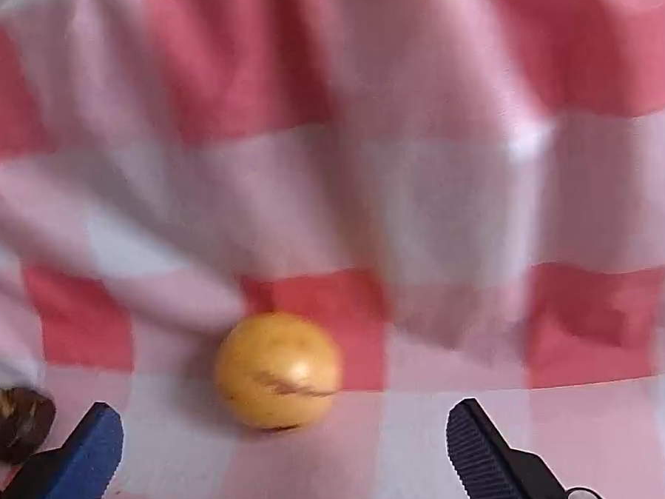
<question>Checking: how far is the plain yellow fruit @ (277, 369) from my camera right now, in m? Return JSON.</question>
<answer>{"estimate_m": 0.145}</answer>
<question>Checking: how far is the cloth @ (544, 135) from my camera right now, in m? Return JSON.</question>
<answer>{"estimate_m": 0.101}</answer>
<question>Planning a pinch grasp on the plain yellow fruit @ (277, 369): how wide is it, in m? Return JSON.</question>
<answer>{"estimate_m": 0.043}</answer>
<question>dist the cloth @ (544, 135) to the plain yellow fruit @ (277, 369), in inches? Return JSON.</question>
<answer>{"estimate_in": 4.2}</answer>
